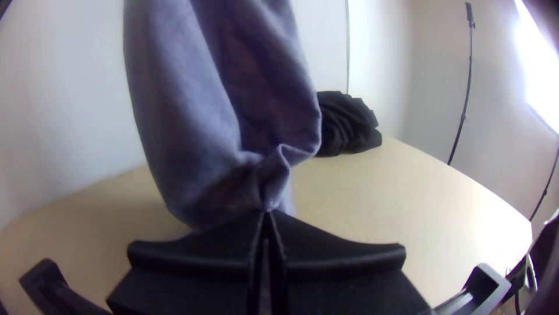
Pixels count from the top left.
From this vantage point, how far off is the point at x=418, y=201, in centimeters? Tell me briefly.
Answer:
Somewhere near 25.2 centimeters.
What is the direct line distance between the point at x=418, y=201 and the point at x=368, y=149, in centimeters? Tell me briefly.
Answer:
Just about 17.6 centimeters.
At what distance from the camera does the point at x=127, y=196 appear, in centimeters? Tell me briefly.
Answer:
30.9 centimeters from the camera.
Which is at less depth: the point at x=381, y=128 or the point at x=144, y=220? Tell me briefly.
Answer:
The point at x=144, y=220 is closer to the camera.
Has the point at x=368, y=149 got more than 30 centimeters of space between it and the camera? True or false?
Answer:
true
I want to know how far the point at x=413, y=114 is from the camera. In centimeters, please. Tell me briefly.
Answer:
126.7 centimeters or so.
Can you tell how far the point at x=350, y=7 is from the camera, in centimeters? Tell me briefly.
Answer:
It's roughly 65.8 centimeters from the lens.
